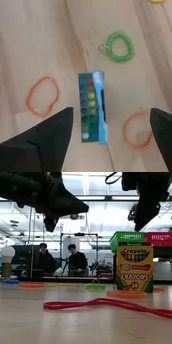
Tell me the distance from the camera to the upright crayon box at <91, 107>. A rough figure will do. Roughly 156 millimeters.
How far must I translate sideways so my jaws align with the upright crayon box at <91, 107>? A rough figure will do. It comes to 19 millimeters left.
